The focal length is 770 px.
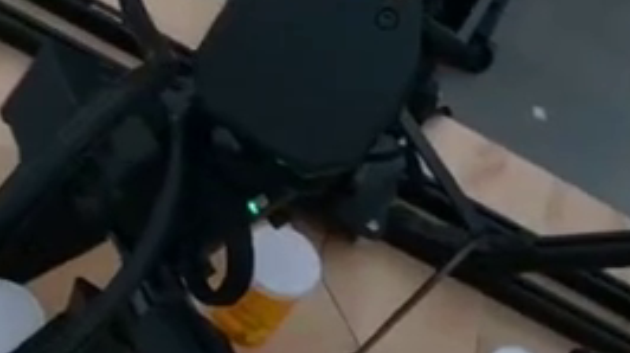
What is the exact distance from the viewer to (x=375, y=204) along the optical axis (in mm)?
587

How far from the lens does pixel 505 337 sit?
1.963ft

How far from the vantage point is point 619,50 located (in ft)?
9.488

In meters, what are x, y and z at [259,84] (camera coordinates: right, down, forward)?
(-0.016, -0.026, 0.227)

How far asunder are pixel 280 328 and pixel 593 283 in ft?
1.052

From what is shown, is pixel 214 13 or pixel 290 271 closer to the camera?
pixel 290 271

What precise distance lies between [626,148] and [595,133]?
4.74 inches

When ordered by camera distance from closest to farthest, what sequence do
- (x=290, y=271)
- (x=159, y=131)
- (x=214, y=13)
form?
(x=159, y=131)
(x=290, y=271)
(x=214, y=13)

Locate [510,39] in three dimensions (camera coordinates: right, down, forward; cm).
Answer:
(64.8, -45.1, 263.5)

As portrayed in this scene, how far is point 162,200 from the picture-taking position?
264mm

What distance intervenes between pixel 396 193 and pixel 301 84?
411 millimetres

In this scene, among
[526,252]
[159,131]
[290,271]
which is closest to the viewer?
[159,131]

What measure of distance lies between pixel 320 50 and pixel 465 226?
0.432 metres

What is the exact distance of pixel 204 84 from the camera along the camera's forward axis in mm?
226

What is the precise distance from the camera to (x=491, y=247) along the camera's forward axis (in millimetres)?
599

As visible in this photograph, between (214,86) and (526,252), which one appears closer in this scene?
(214,86)

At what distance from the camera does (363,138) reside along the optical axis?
227 mm

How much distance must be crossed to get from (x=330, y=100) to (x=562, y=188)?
1.891 feet

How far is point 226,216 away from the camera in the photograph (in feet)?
0.943

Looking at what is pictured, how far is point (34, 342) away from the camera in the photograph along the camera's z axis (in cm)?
30.0

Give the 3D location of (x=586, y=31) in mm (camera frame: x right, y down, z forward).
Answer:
(984, -518, 2885)

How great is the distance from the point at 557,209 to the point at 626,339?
14.3 centimetres
